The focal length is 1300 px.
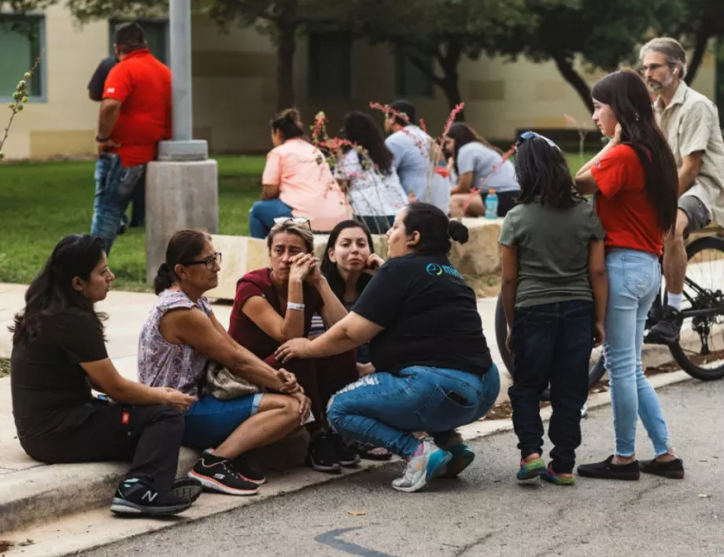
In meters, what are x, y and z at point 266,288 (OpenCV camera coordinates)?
(-0.43, 0.04, 5.90)

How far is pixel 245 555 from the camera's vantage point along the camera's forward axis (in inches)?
181

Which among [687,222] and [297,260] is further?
[687,222]

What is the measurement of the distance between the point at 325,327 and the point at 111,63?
21.9 feet

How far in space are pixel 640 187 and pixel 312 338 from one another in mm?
1634

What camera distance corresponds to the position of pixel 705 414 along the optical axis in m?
7.06

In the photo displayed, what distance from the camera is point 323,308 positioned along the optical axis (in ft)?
19.6

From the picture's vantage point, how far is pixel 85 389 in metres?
5.19

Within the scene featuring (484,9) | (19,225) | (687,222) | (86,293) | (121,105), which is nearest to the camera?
(86,293)

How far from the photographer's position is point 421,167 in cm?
1041

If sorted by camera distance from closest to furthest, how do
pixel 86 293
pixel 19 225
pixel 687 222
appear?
pixel 86 293 → pixel 687 222 → pixel 19 225

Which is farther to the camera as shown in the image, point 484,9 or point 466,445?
point 484,9

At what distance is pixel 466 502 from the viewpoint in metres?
5.36

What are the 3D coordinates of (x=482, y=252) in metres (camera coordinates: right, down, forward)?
(0.99, -0.22, 10.69)

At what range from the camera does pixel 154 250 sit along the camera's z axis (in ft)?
32.3

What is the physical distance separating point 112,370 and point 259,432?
29.3 inches

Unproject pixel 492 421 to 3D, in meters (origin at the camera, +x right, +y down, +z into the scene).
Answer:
(0.69, 0.76, 6.91)

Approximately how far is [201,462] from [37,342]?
874 mm

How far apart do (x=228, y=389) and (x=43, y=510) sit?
37.7 inches

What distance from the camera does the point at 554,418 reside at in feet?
18.5

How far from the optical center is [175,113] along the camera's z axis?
31.9 feet

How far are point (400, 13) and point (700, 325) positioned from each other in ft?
43.3

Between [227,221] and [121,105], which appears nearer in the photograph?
[121,105]
